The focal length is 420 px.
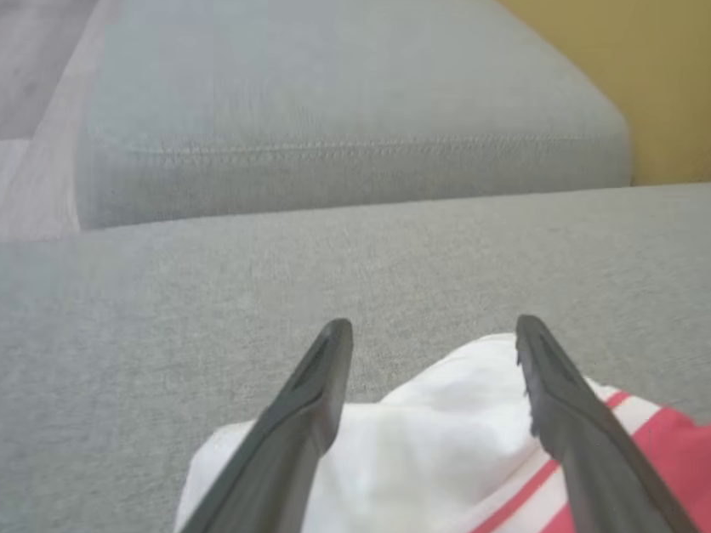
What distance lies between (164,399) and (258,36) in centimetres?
38.3

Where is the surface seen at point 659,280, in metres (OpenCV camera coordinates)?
(0.161, 0.007, 0.196)

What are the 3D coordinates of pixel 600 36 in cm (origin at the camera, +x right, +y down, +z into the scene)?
(32.2, -30.7, 51.4)

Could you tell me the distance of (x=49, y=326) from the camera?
0.179 m

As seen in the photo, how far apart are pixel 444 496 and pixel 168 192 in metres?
0.311

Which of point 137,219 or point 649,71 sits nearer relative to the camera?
point 137,219

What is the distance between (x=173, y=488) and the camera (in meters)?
0.130

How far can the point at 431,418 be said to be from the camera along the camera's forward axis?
0.394 ft

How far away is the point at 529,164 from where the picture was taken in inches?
15.50

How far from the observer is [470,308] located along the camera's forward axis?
0.182 m

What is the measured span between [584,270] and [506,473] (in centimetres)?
13.1

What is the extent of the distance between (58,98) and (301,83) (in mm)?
968

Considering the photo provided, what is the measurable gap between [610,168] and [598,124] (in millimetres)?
50

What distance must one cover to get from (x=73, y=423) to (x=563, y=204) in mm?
271

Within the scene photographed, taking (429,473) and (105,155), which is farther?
(105,155)

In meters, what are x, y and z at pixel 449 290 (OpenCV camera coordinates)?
(0.044, 0.011, 0.191)

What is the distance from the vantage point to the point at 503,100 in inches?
15.85

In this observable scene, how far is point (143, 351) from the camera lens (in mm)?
169

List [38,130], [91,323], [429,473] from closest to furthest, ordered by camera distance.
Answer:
1. [429,473]
2. [91,323]
3. [38,130]

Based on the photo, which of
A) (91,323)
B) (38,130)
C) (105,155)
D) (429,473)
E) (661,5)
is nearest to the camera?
(429,473)

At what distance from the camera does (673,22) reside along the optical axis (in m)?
0.414

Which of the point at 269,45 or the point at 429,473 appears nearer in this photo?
the point at 429,473

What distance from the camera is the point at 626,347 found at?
0.164m
